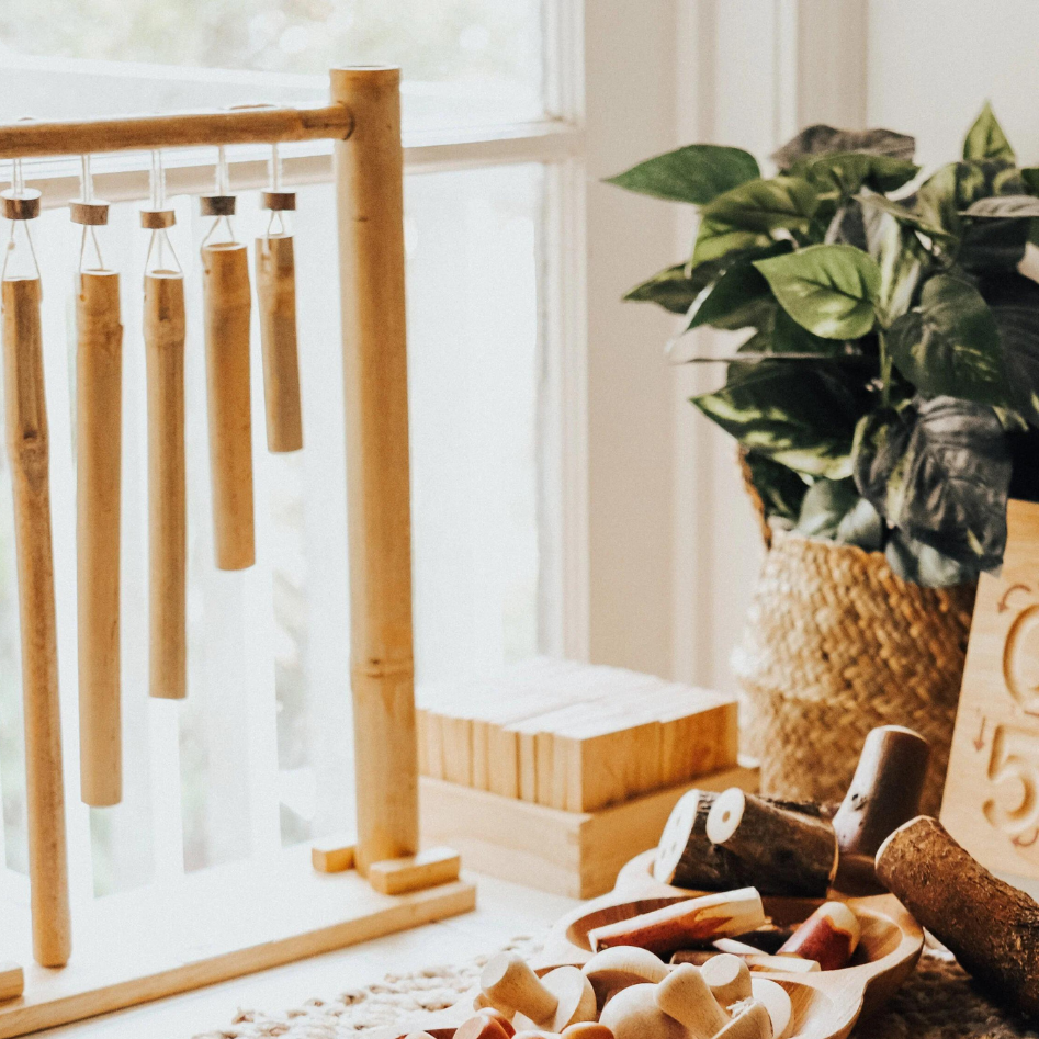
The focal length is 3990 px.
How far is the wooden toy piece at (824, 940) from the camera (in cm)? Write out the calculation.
Endpoints: (842, 902), (798, 956)
Actual size: about 2.6 cm
Size in the image = sqrt((842 - 798)^2 + (956 - 902)^2) = 70 px
Depth = focal length * actual size / size in the image = 3990 * 2.6 / 70 = 148.2 cm
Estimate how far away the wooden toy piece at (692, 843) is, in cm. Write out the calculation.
Endpoints: (696, 789), (696, 889)
Actual size: about 3.8 cm
Size in the image = 889 - 789 = 100 px
Depth = focal length * actual size / size in the image = 3990 * 3.8 / 100 = 151.6 cm
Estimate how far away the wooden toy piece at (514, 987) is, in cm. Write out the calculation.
Endpoints: (490, 958), (546, 1021)
Actual size: about 3.0 cm
Size in the image = sqrt((546 - 490)^2 + (1021 - 958)^2) = 84 px
Depth = focal length * actual size / size in the image = 3990 * 3.0 / 84 = 142.5 cm
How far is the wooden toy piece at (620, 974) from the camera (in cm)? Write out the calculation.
Endpoints: (596, 1000), (668, 965)
Actual size: about 2.9 cm
Size in the image = sqrt((668 - 596)^2 + (1000 - 965)^2) = 80 px
Depth = focal length * actual size / size in the image = 3990 * 2.9 / 80 = 144.6 cm
